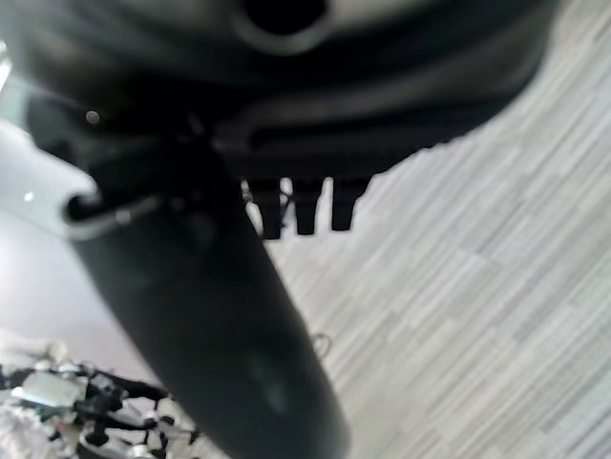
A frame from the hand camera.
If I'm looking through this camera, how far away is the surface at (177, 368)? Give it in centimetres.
8.9 centimetres

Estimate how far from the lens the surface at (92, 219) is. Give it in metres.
0.073 metres

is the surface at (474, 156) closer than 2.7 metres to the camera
yes

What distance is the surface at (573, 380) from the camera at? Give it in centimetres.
60.5 centimetres

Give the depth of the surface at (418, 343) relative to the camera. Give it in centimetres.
96.4 centimetres

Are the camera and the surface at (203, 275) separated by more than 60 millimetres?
yes

